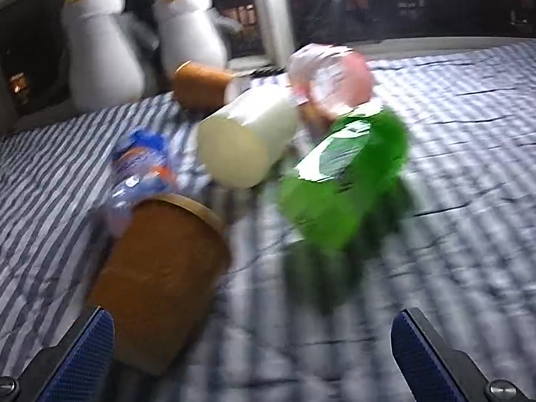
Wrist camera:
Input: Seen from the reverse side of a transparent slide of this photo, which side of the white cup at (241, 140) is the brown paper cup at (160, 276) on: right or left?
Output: Right.
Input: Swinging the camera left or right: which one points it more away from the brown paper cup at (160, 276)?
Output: Right.
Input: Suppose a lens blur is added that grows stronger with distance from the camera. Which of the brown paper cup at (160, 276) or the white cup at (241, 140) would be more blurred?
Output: The white cup.
